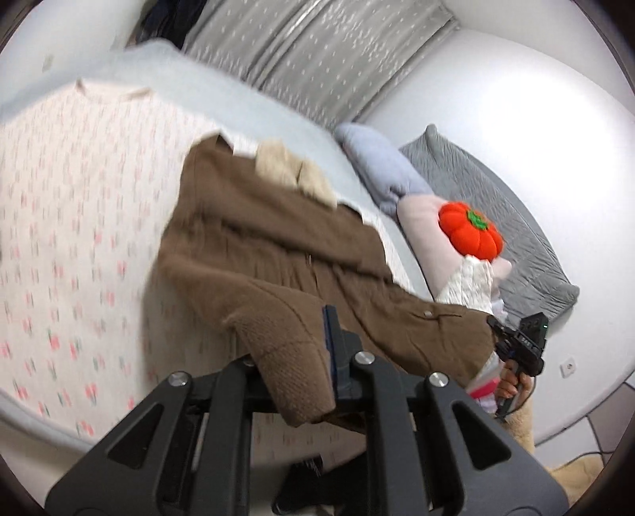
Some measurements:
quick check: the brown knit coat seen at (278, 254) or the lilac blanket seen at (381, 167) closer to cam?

The brown knit coat

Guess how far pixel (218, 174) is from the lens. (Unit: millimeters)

About 407 millimeters

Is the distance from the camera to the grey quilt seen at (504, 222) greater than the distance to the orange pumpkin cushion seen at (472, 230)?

Yes

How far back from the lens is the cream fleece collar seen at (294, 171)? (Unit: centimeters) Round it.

About 62 centimeters

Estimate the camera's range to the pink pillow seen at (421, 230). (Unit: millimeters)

About 1003 millimeters

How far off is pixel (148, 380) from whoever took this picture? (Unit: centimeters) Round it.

About 17 centimeters

